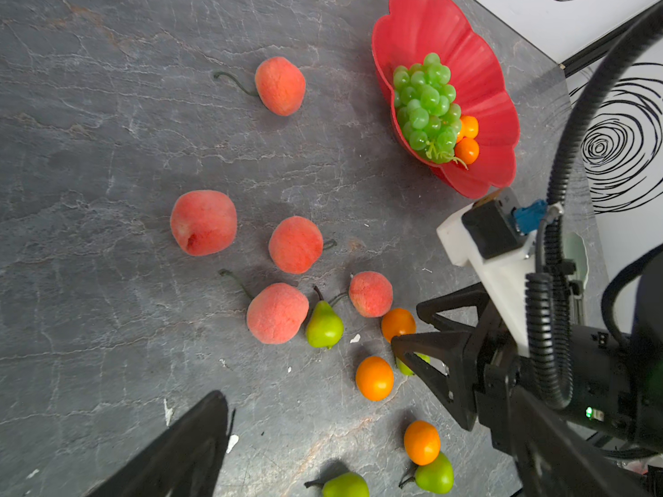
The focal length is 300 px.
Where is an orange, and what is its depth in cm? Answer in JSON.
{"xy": [422, 441], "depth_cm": 26.9}
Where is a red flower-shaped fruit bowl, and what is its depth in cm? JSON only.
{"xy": [425, 25], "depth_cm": 39.1}
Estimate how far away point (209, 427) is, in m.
0.084
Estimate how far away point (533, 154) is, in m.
0.558
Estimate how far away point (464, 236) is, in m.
0.192
